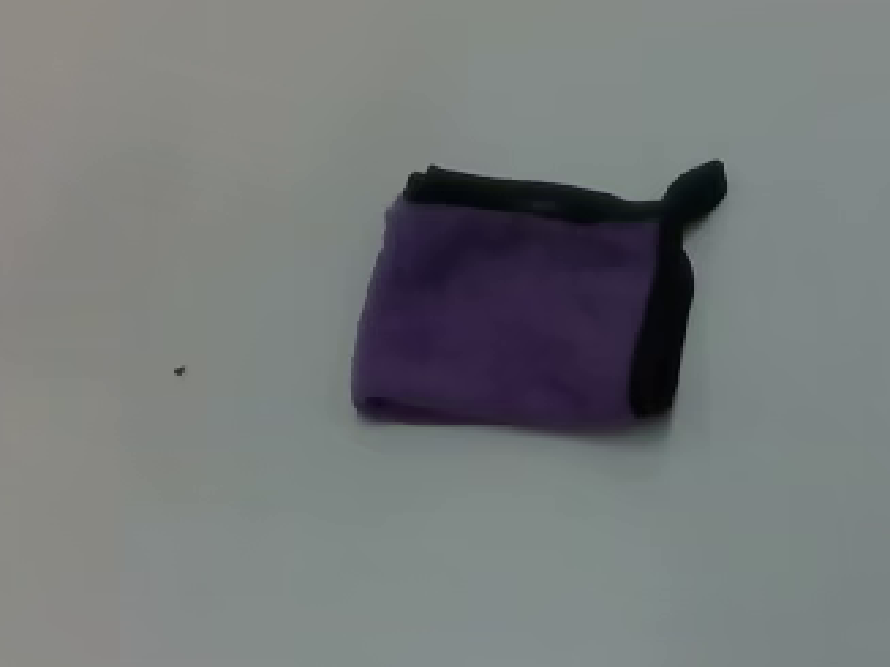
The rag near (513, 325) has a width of 11.5 centimetres.
